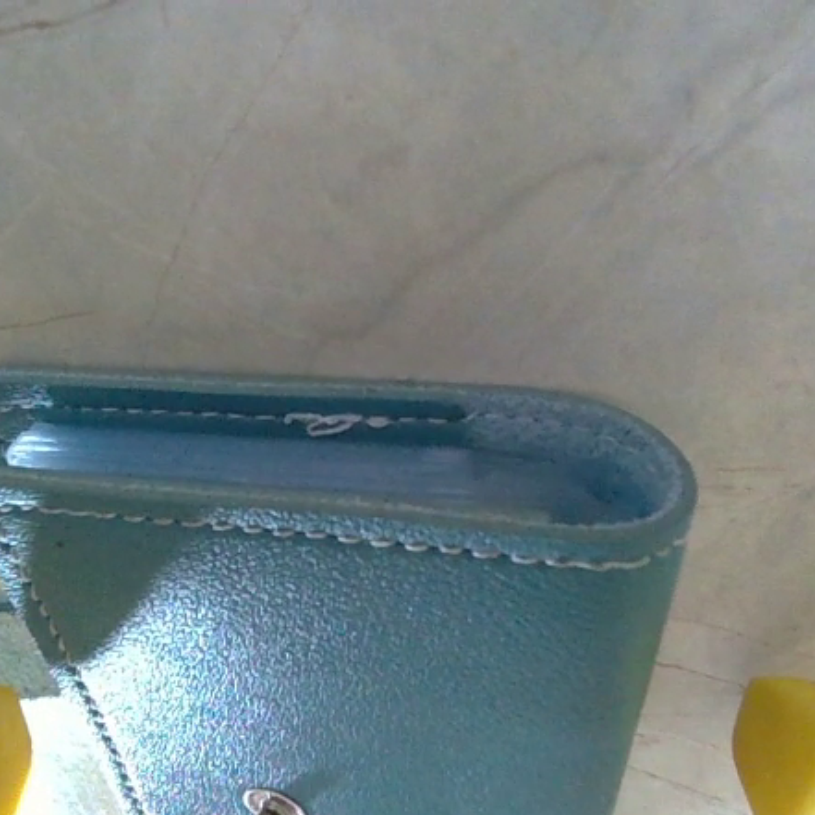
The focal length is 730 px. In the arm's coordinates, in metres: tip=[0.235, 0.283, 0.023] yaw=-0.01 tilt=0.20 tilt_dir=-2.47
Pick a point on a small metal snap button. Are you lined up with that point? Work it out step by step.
Small metal snap button: pixel (278, 814)
Going straight down, the gripper lands at: (378, 720)
Gap right in the image ≈ -0.013 m
Gap up in the image ≈ -0.015 m
Image right, in the arm's axes = (cos(yaw), sin(yaw)) = (cos(-0.01), sin(-0.01)) = (1.000, -0.010)
Image up, in the arm's axes = (-sin(yaw), cos(yaw)) = (0.010, 1.000)
Move = gap right × image right + gap up × image up = -0.013 × (1.000, -0.010) + (-0.015) × (0.010, 1.000) = (-0.013, -0.015) m
Target = tip + move = (0.235, 0.283) + (-0.013, -0.015) = (0.222, 0.268) m
Distance to move = √((-0.013)² + (-0.015)²) = 0.01985 m
Lined up (within 0.02 m)? 0.01985 < 0.02, so yes
